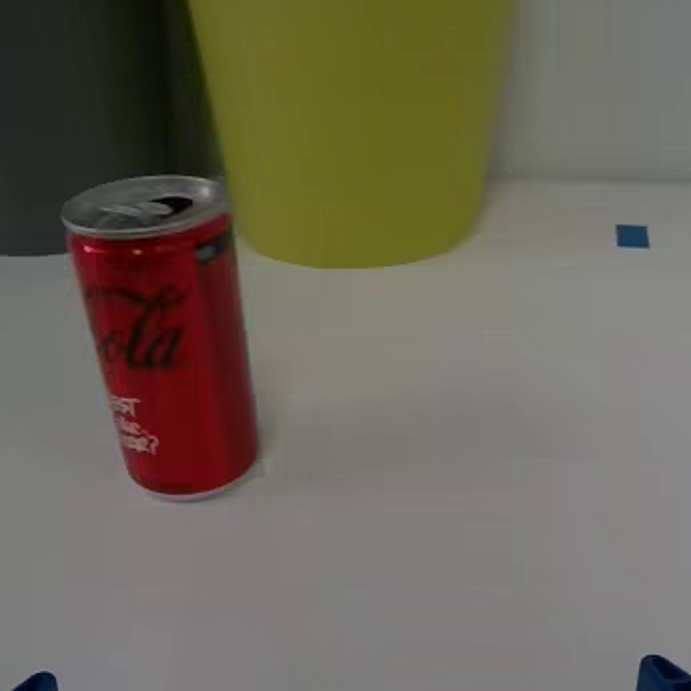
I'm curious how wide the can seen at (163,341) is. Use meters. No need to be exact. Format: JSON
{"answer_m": 0.05}
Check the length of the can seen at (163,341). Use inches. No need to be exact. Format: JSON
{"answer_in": 4}
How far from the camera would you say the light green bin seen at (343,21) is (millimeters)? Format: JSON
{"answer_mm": 370}
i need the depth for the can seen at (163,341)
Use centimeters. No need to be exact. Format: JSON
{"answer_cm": 25}
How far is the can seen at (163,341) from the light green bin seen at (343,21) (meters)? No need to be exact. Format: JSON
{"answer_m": 0.22}
